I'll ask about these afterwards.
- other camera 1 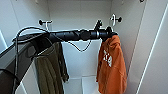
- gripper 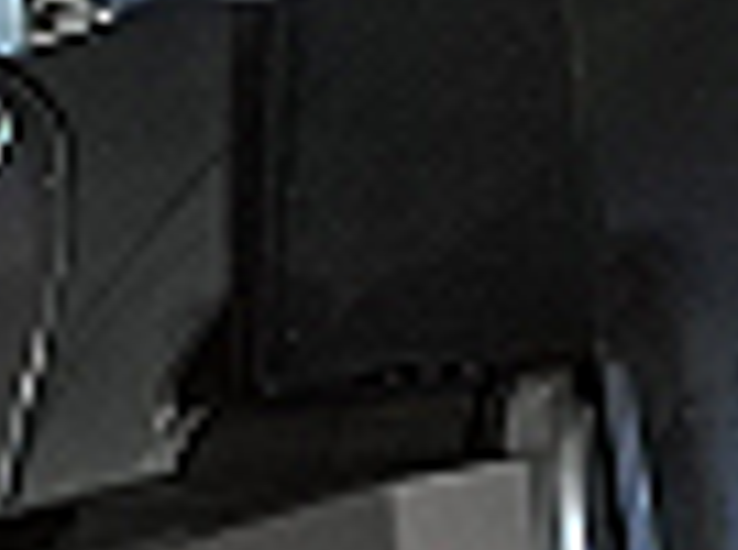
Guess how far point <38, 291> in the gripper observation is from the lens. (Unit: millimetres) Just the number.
556

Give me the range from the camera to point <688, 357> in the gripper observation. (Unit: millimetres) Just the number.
396

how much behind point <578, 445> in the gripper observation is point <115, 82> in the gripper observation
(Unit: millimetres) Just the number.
221

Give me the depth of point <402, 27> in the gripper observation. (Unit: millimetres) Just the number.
535

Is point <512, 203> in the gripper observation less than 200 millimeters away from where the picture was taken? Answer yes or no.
no

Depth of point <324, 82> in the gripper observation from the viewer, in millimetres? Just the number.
547

